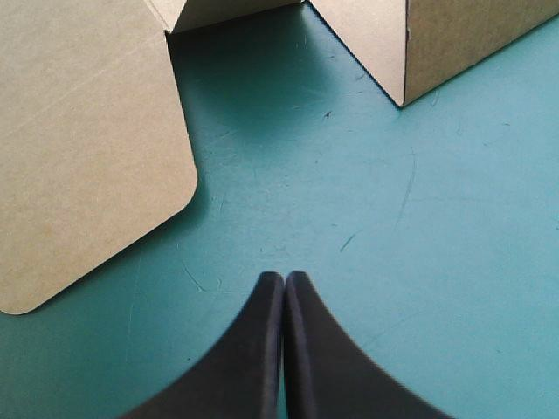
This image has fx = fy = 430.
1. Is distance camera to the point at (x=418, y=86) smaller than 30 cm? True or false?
true
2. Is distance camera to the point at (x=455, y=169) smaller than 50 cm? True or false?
true
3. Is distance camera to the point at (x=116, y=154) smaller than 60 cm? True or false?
true
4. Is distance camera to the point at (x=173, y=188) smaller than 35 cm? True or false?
true
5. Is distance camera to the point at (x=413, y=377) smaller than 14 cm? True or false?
false
